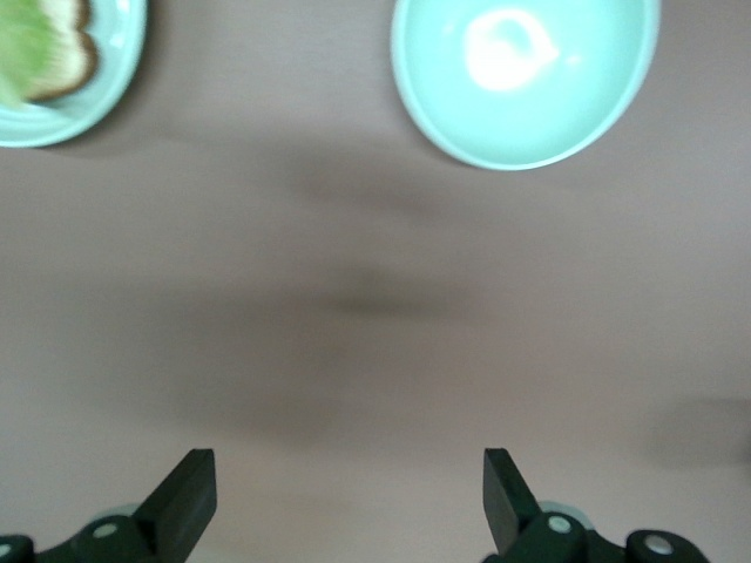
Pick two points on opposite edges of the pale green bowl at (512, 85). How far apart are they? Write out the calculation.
Real span ~ 13.4 cm
Edge pixels: (397, 85), (641, 85)
Apparent span = 641 - 397 = 244 px
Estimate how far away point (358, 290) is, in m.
0.35
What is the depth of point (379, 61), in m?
0.29
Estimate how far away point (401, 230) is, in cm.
33.4
